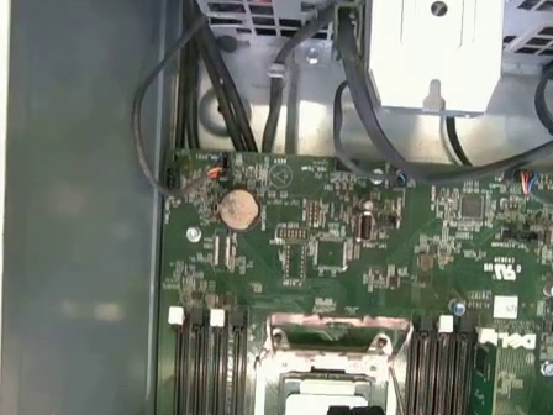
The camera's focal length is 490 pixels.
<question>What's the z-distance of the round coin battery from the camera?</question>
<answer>25.5 centimeters</answer>
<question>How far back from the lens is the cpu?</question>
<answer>25.8 centimeters</answer>
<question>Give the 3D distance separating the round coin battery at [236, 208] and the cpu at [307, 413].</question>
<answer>11.4 centimeters</answer>
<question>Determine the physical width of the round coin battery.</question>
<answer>2.1 centimeters</answer>
